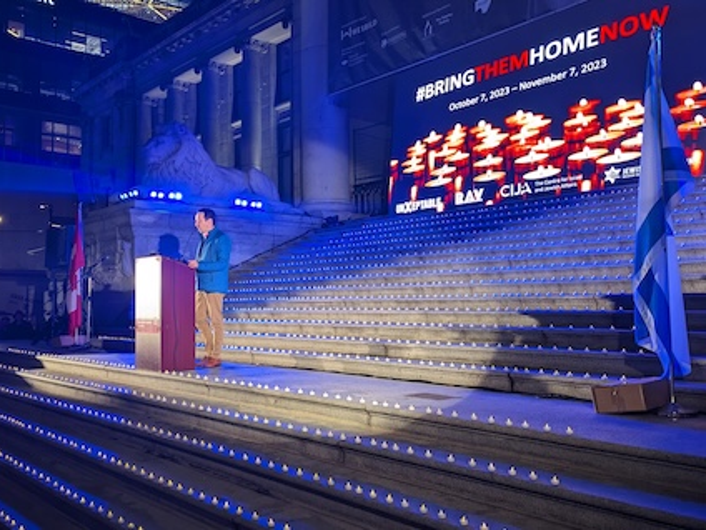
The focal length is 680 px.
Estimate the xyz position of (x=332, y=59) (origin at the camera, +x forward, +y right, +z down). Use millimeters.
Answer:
(20334, -629, -6171)

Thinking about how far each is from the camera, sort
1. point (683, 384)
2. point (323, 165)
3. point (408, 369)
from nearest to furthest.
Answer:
point (683, 384)
point (408, 369)
point (323, 165)

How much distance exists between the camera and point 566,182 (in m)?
15.1

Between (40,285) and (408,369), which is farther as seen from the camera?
(40,285)

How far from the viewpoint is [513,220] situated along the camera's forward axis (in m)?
12.3

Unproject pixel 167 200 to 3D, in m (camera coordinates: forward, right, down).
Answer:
(14.36, -3.97, -1.37)

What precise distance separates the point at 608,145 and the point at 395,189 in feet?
20.1

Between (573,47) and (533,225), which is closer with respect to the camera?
(533,225)

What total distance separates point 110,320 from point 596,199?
10.0 meters

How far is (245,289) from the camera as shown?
13321mm

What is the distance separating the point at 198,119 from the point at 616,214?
67.1ft

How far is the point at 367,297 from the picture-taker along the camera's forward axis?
32.4 ft

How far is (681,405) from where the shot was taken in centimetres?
462

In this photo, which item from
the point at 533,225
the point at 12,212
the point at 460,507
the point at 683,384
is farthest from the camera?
the point at 12,212

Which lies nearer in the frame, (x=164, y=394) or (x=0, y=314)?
(x=164, y=394)

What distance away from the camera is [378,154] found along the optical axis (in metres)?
23.9

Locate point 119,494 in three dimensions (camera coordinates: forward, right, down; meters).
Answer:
(4.71, -1.64, 1.61)

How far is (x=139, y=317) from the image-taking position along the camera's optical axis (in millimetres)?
7676

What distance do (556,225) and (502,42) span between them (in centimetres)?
805

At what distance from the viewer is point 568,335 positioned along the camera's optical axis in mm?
6300

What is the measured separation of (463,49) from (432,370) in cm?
1348

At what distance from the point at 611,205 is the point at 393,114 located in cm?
1028

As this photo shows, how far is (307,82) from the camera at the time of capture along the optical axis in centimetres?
2076
